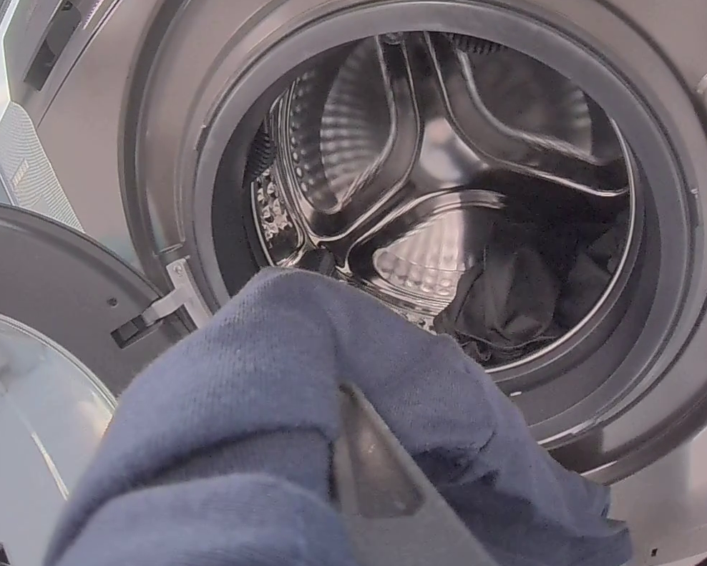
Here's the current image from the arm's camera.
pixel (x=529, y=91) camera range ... 38.4 centimetres.
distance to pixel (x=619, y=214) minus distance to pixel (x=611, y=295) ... 13.6 centimetres.
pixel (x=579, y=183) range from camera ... 41.9 centimetres.
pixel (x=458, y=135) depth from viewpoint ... 42.5 centimetres.
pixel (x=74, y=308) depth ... 24.6 centimetres.
